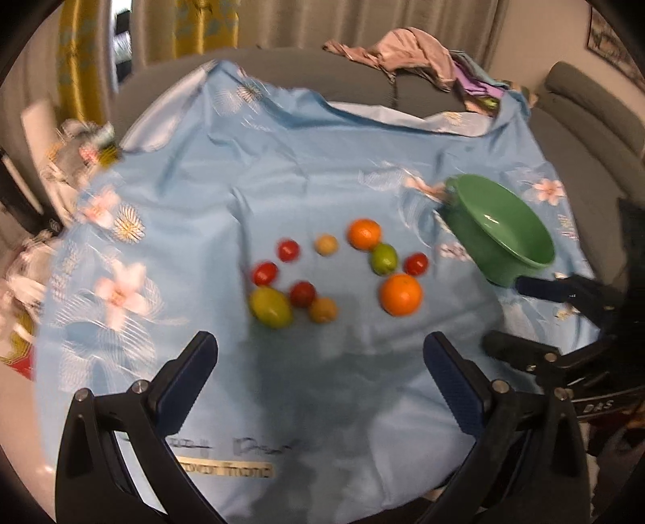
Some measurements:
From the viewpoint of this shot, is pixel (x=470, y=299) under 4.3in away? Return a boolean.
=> False
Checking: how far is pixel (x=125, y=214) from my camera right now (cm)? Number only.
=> 27.1
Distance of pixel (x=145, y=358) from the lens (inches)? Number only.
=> 7.2
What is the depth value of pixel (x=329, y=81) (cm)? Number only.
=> 49.7
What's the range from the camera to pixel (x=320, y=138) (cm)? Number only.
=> 50.3
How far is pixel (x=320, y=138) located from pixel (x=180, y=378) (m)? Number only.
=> 0.540
